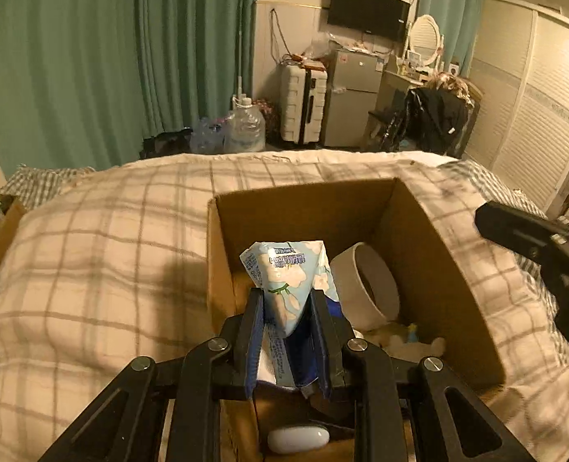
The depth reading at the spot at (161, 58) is 1514 mm.
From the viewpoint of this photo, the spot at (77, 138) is 836 mm away.
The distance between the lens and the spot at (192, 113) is 1921 mm.
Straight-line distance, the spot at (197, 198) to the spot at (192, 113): 1990 mm.
